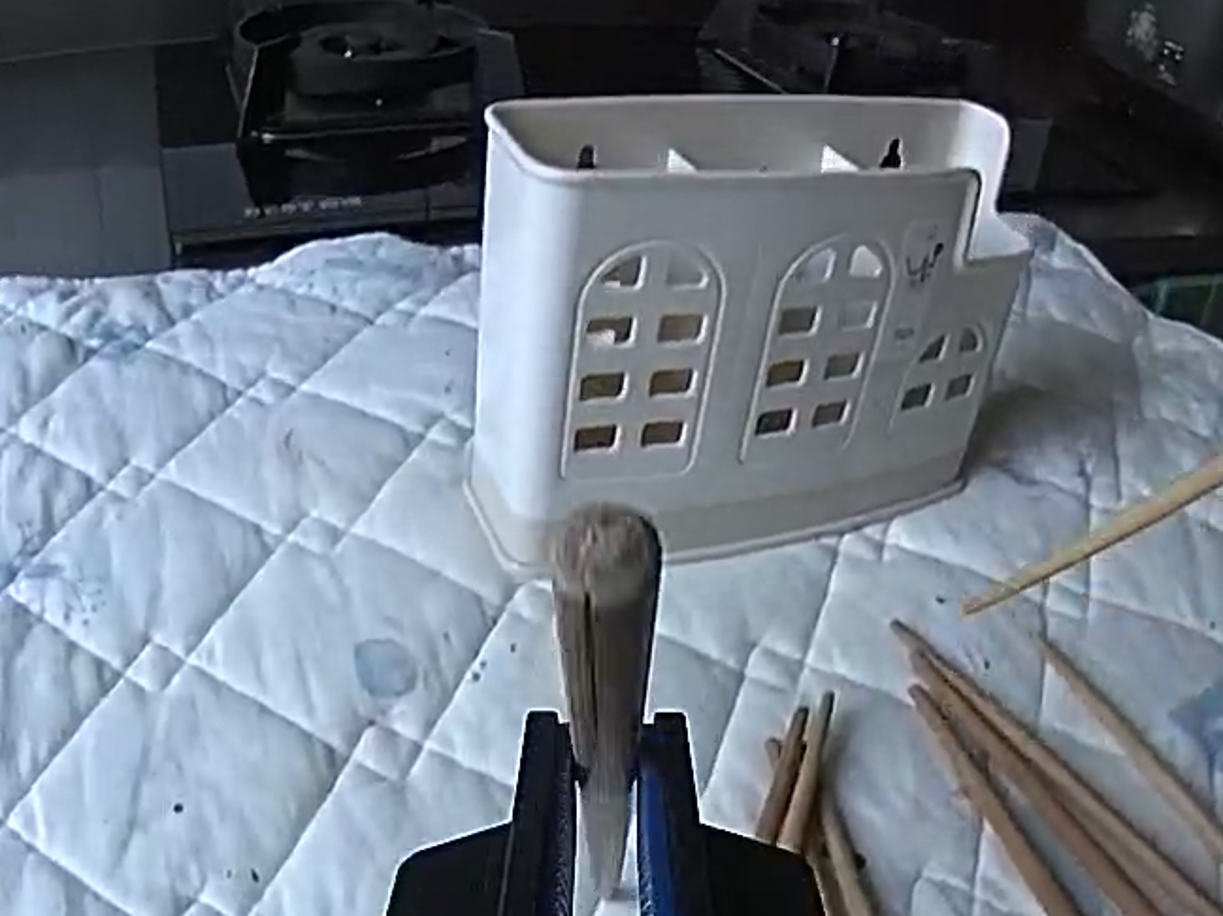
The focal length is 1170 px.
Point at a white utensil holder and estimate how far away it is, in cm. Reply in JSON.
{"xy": [739, 302], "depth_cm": 34.5}
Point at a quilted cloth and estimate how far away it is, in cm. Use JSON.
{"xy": [89, 634], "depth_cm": 33.8}
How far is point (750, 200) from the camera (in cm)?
32.4
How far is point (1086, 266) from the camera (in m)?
0.651
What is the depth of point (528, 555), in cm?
38.3
